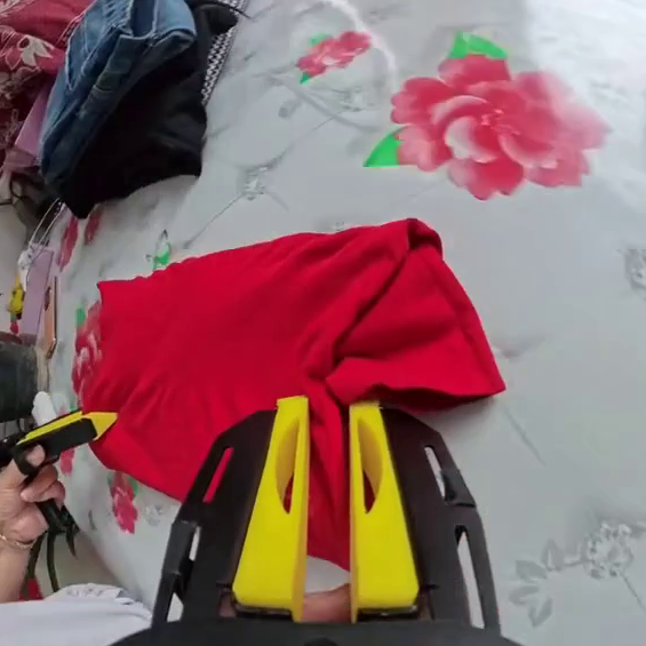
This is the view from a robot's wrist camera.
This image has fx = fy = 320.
Depth reading at pixel x=545, y=400? 0.15 m
Depth reading at pixel x=189, y=142? 0.33 m
Depth reading at pixel x=460, y=448? 0.16 m
Depth reading at pixel x=52, y=327? 0.57 m
